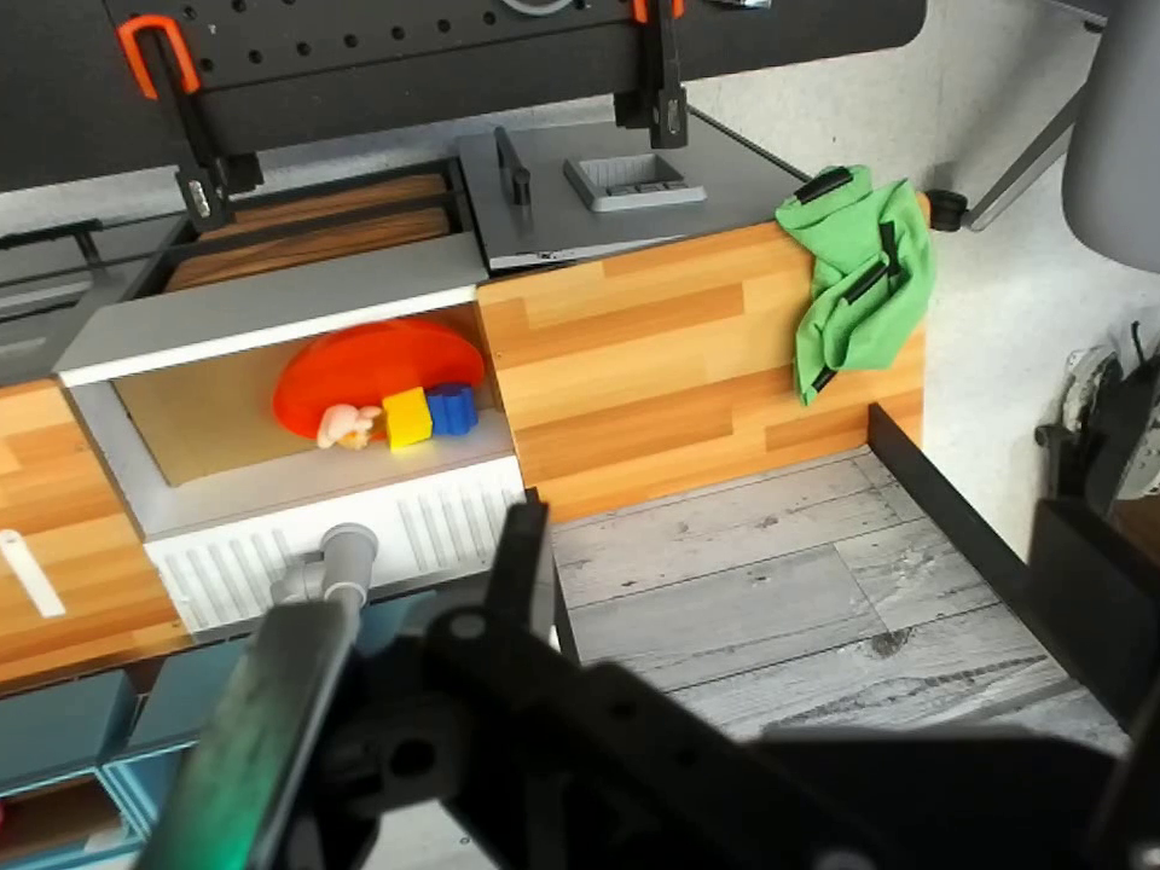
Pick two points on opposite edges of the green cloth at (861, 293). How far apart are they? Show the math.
Real size ≈ 16.2 cm
Edges: (848, 183), (870, 369)
Size in the image = √((870 - 848)² + (369 - 183)²) = 187 px
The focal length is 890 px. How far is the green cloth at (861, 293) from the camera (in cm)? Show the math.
Depth = focal length × real size / size in the image = 890 × 16.2 / 187 = 77.1 cm
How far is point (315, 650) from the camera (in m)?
0.10
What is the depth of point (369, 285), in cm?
78.1
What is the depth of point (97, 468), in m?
0.73
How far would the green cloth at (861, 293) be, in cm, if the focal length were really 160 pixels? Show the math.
Depth = focal length × real size / size in the image = 160 × 16.2 / 187 = 13.9 cm
